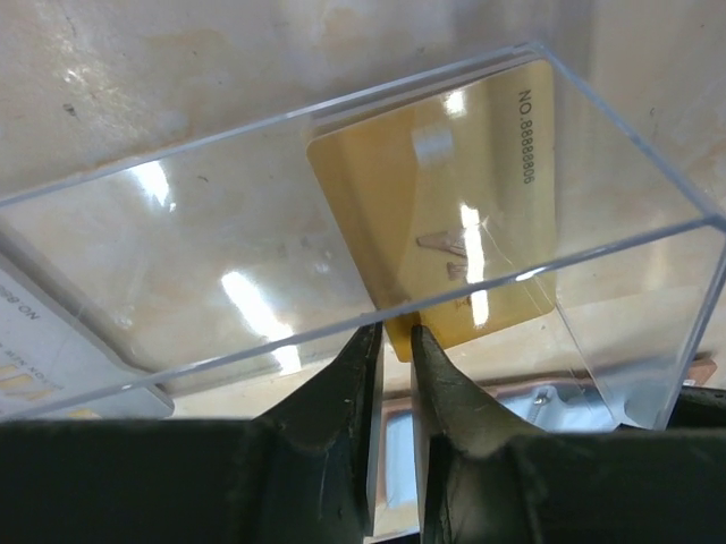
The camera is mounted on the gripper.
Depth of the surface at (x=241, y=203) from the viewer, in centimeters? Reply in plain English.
From the lens, the surface at (x=241, y=203) is about 12.5 cm away.
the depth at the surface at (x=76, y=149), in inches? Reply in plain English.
Relative to the camera, the surface at (x=76, y=149) sits at a depth of 4.4 in.
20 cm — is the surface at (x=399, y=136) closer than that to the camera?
yes
